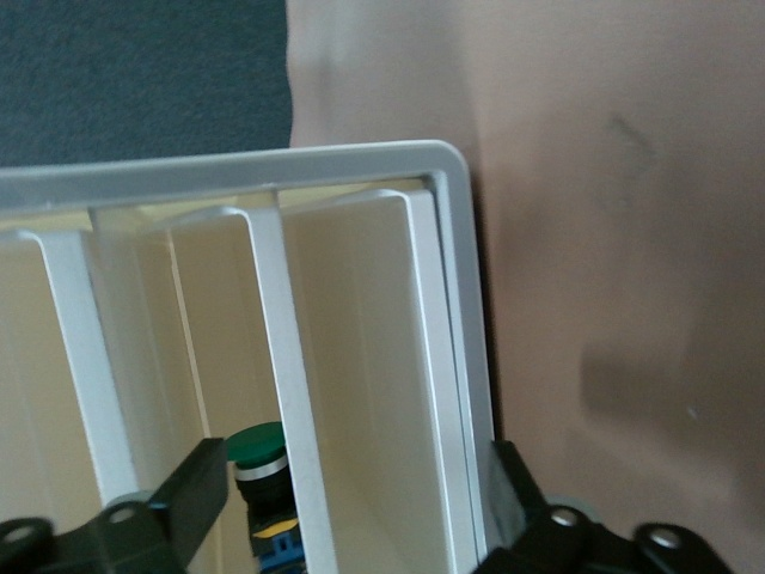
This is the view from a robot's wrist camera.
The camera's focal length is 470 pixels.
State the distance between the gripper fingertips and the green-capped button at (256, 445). The green-capped button at (256, 445) is 6.4 centimetres away.
